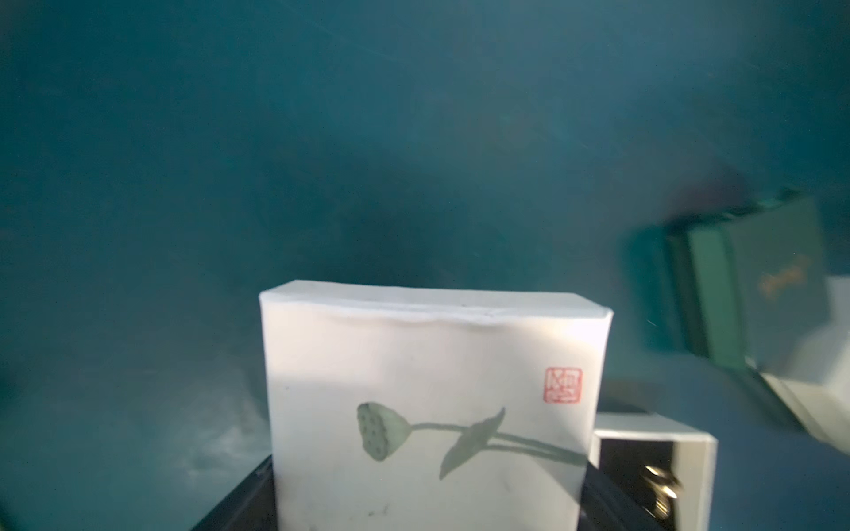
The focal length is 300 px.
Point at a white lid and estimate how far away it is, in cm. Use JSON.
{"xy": [432, 390], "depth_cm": 6.8}
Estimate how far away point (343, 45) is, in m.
0.149
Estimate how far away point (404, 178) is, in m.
0.156
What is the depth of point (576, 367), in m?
0.068
